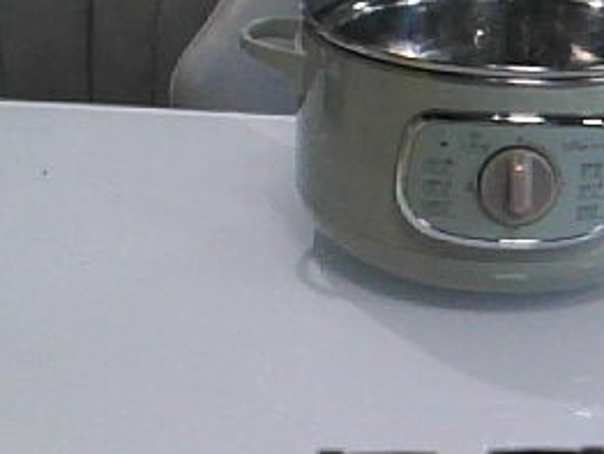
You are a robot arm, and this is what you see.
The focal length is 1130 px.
Q1. From the camera, how far is the spot at pixel [423, 183]? Give it in m.
A1. 0.582

Q2. how far between the spot at pixel [423, 183] and the spot at pixel [123, 40]
Give it in m.
A2. 1.024

Q3. Determine whether the spot at pixel [123, 40] is positioned at a distance of less than 3 metres from the camera.
A3. yes

Q4. Now find how far the spot at pixel [535, 386] is from the spot at pixel [227, 390]. Give it in m.
A4. 0.152

Q5. how far away is the spot at pixel [227, 390] from the camera in this shot
Give it in m.
A5. 0.560

Q6. Which would the camera see as farther away: the spot at pixel [501, 427] or the spot at pixel [54, 35]?
A6. spot at pixel [54, 35]

Q7. What's the depth to the spot at pixel [535, 386]? Give it in m.
A7. 0.556

